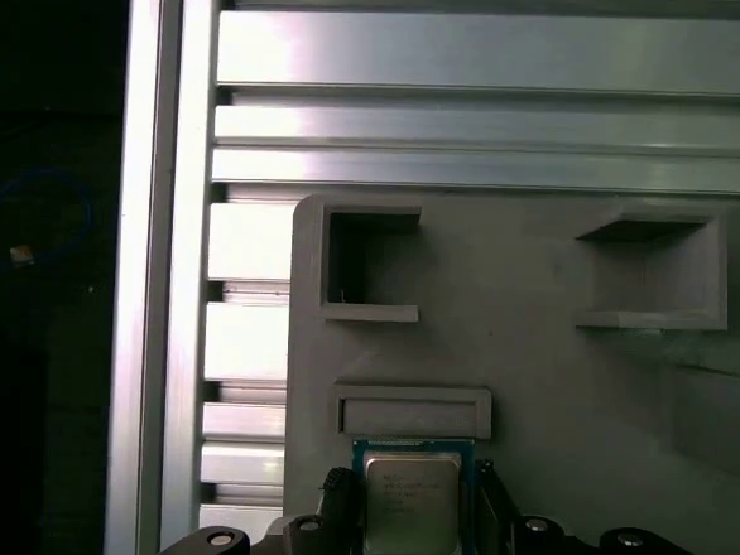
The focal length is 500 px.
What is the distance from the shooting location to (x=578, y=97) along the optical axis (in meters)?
0.20

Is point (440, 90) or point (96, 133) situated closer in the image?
point (440, 90)

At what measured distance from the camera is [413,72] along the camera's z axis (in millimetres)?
204

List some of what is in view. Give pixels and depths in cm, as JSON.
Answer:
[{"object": "cpu", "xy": [412, 502], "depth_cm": 14.2}]

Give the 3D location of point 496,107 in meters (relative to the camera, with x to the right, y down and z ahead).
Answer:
(0.052, -0.069, 0.204)

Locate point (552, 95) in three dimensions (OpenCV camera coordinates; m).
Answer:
(0.074, -0.074, 0.202)

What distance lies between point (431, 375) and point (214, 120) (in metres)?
0.14

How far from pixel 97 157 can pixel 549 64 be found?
3.792ft

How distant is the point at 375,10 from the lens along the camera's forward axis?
209mm

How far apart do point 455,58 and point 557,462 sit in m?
0.16

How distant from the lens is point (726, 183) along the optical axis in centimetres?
19.5

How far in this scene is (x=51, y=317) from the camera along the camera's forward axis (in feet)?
3.59

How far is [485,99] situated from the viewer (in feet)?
0.67

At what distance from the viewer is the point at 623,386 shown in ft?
0.60

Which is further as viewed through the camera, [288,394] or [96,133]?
[96,133]

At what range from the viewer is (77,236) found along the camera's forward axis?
1.11m

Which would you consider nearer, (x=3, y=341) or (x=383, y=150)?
(x=383, y=150)

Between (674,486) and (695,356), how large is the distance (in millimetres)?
49
